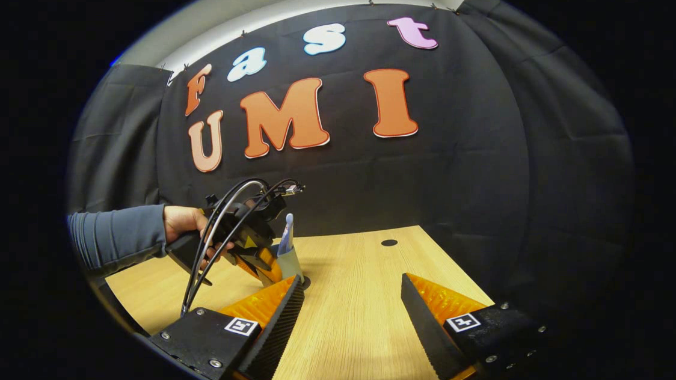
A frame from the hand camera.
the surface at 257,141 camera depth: 27.6 inches.
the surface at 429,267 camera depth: 14.1 inches.
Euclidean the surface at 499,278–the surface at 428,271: 23.6 inches.
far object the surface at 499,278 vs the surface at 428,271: The surface at 499,278.
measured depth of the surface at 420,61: 21.4 inches.
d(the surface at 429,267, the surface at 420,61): 31.8 inches.
